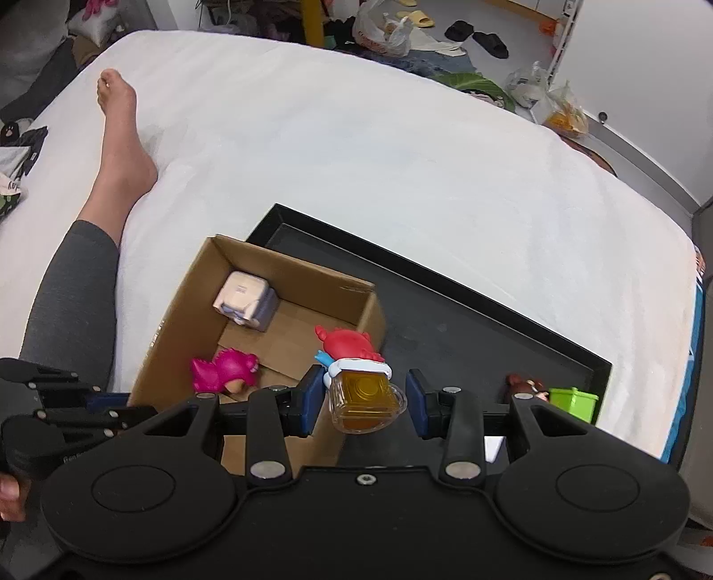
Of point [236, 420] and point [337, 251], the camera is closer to point [236, 420].
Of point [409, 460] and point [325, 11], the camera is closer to point [409, 460].
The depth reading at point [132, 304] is thirty-six centimetres.
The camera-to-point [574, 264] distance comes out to thirty-six centimetres.
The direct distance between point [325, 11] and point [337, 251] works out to one hundred sixty-six centimetres.
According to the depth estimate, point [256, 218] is forty centimetres from the camera.
